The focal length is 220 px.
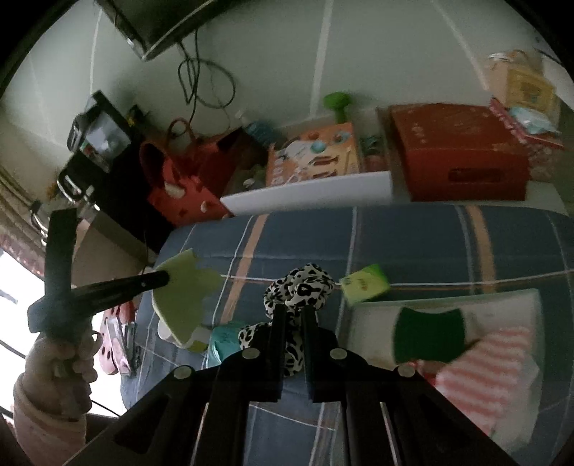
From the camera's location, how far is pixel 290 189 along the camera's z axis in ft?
1.457

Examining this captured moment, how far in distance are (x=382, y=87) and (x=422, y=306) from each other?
555 mm

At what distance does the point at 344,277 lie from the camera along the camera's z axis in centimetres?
31.1

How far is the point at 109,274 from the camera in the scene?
758mm

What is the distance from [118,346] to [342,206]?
0.659 meters

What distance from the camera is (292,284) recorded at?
0.491 feet

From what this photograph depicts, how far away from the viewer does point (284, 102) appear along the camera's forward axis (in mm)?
544

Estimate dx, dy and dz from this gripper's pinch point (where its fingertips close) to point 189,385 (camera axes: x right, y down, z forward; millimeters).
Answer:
(-34, 7, -72)

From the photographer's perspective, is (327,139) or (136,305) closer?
(327,139)

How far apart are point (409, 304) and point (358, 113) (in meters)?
0.541

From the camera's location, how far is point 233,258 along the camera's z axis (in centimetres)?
44.7

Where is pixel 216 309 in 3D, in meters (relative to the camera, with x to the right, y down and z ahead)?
(-0.143, 0.111, 0.401)

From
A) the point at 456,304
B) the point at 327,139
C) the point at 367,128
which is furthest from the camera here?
the point at 367,128

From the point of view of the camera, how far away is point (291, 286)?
149 mm

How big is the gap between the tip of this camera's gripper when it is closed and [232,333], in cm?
17.0

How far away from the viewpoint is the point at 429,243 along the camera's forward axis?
29.7 centimetres

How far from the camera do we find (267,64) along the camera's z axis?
1.436 ft

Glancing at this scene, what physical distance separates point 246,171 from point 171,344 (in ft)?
1.547

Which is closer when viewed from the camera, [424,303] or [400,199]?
[424,303]

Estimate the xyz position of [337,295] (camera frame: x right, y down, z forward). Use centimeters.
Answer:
(7.0, 6.4, 32.3)

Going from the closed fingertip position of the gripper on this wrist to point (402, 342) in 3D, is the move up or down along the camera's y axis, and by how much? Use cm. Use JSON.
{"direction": "down", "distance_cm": 7.0}

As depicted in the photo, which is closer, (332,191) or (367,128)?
(332,191)

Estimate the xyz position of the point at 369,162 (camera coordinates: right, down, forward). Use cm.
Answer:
(18.2, -20.7, 45.5)

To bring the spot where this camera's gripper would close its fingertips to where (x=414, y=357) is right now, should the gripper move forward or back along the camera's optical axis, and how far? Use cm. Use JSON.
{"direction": "forward", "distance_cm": 7.9}

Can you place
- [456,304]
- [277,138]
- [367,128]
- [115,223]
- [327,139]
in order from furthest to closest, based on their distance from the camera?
[115,223] → [277,138] → [367,128] → [327,139] → [456,304]

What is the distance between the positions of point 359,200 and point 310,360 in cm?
39.7

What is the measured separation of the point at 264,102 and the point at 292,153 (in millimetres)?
228
